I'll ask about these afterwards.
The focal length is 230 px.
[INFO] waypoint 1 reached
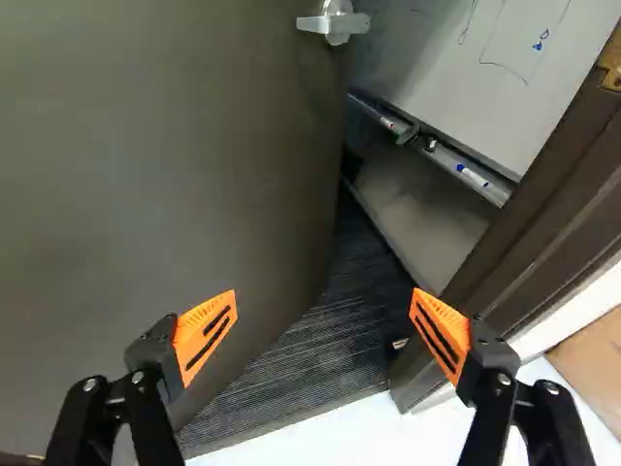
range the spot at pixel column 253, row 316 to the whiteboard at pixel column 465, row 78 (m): 0.975
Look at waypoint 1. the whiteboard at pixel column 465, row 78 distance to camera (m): 0.680
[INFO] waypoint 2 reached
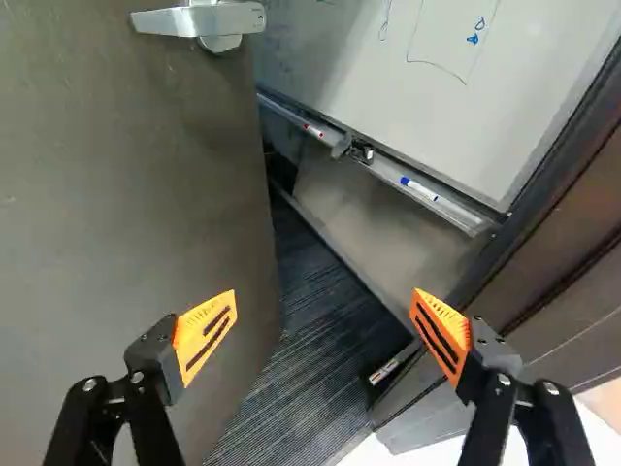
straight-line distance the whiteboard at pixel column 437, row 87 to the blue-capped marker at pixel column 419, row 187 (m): 0.226
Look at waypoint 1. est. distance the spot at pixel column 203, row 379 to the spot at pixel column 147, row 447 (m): 0.753
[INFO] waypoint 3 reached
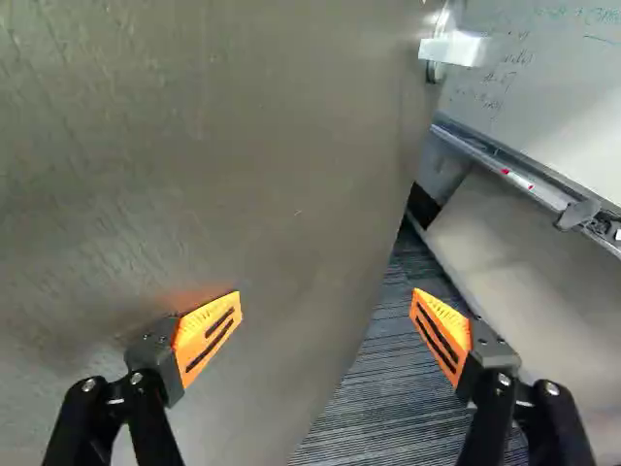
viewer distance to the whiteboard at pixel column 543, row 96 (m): 0.658
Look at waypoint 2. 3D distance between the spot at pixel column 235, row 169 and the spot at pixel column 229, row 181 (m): 0.023
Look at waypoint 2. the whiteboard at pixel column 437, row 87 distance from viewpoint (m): 0.514
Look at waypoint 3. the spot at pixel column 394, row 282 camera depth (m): 1.262
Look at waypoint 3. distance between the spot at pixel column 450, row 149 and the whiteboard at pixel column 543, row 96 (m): 0.868
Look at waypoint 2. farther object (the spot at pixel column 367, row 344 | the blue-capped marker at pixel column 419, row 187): spot at pixel column 367, row 344
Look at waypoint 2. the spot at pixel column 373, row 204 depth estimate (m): 1.074
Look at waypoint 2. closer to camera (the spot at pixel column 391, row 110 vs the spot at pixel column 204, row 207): spot at pixel column 204, row 207
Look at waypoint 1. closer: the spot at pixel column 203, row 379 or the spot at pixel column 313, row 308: spot at pixel column 203, row 379
